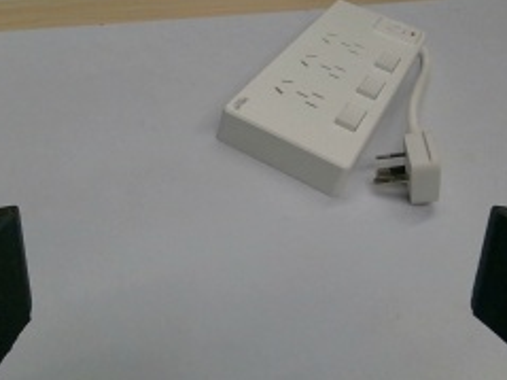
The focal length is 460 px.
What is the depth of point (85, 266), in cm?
22.7
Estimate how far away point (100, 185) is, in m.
0.262
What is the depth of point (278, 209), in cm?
26.9
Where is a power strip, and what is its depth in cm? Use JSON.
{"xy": [300, 119], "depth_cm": 28.9}
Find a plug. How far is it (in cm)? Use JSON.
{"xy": [410, 168], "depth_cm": 27.0}
